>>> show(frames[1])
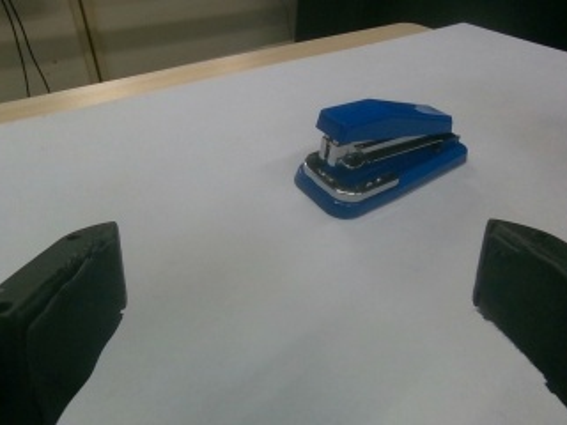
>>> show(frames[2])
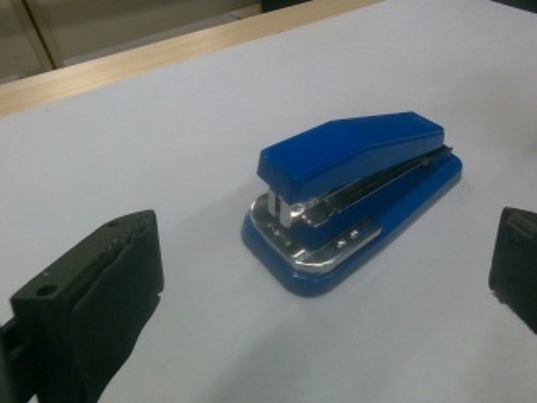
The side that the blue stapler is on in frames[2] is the right.
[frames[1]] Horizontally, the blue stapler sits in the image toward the right.
